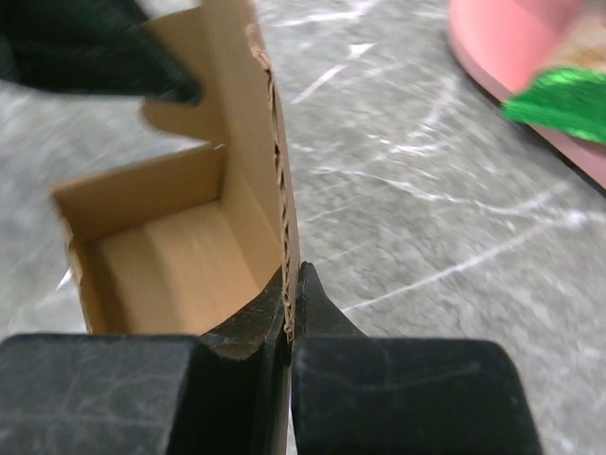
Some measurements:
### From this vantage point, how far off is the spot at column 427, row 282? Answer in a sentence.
In camera coordinates, the spot at column 427, row 282 has a depth of 0.28 metres.

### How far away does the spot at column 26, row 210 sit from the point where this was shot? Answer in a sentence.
The estimated depth of the spot at column 26, row 210 from the camera is 0.28 metres.

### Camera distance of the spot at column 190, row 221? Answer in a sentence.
The distance between the lens and the spot at column 190, row 221 is 0.28 metres.

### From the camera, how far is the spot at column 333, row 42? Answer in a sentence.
The spot at column 333, row 42 is at a depth of 0.34 metres.

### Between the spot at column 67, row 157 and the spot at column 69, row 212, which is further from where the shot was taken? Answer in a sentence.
When the spot at column 69, row 212 and the spot at column 67, row 157 are compared by camera distance, the farther is the spot at column 67, row 157.

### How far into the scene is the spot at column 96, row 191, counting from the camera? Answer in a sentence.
The range from the camera to the spot at column 96, row 191 is 0.22 metres.

